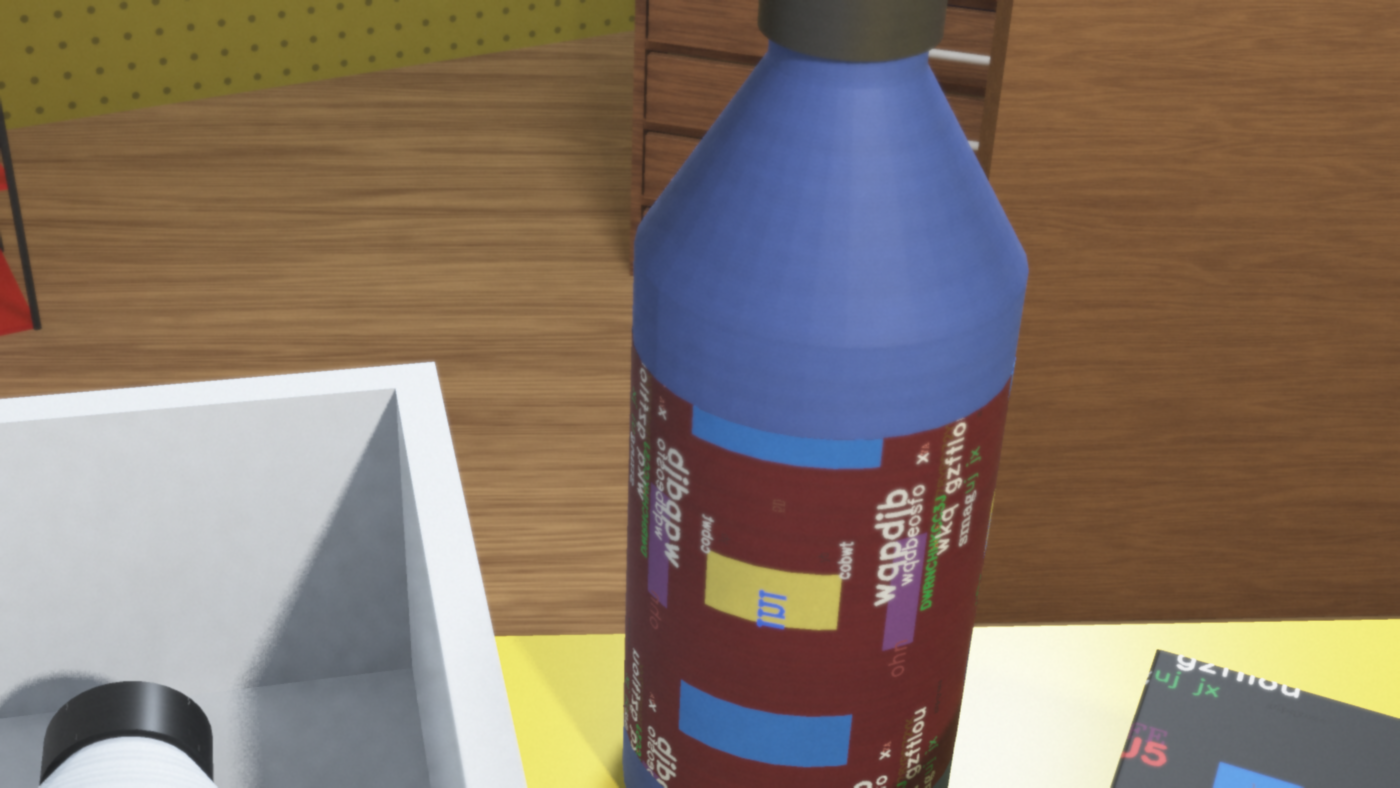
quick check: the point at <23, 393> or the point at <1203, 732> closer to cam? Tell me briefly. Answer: Looks like the point at <1203, 732>.
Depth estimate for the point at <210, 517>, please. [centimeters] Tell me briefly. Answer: Roughly 35.6 cm.
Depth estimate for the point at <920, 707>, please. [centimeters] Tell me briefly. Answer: Close to 32.8 cm.
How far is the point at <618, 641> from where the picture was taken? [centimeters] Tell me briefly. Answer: Approximately 40.3 cm.
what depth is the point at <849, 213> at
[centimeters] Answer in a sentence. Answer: It's 27.8 cm away.
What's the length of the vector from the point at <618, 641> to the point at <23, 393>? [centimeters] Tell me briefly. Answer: Around 182.1 cm.
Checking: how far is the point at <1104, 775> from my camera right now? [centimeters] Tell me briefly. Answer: Around 37.2 cm.
